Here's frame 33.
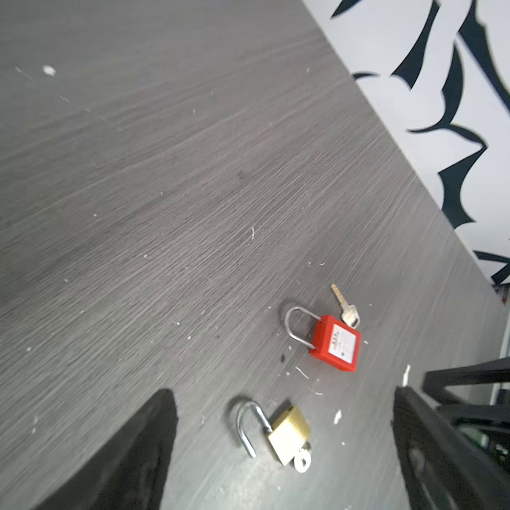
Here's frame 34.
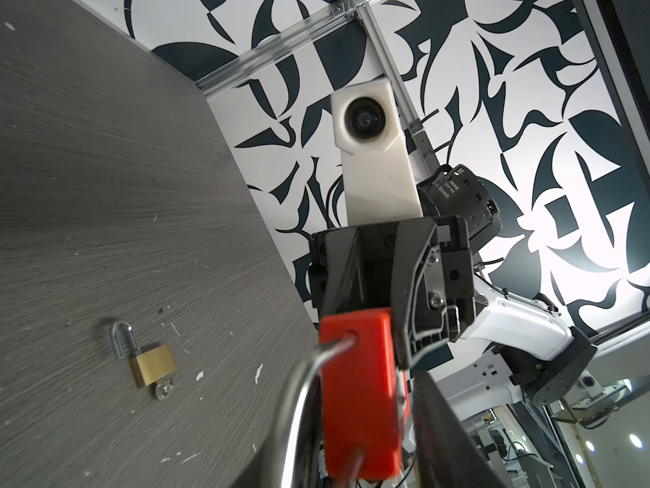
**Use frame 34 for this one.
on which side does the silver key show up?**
Left

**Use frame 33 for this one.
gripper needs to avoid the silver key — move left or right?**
Left

